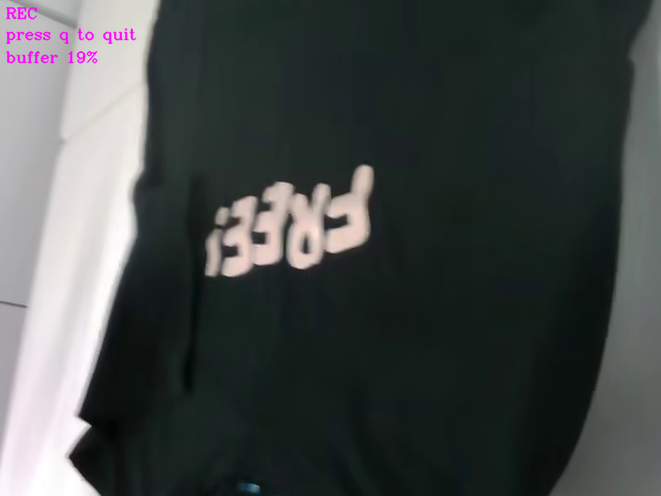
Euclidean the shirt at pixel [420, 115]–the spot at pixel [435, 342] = 117 mm
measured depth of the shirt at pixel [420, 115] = 340 mm
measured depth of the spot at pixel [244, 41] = 510 mm
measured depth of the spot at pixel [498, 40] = 309 mm
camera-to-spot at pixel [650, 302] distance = 230 mm
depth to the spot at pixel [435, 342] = 297 mm
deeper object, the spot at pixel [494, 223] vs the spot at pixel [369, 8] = the spot at pixel [369, 8]
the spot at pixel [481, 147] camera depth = 303 mm
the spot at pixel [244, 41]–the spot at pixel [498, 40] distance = 252 mm
